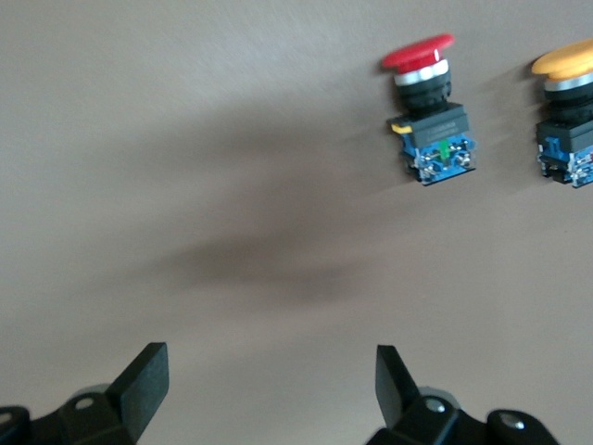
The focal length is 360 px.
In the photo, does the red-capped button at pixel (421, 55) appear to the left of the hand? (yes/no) No.
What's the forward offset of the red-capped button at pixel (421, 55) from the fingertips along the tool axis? 4.3 cm.
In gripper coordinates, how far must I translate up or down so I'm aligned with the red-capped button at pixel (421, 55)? 14.6 cm up.
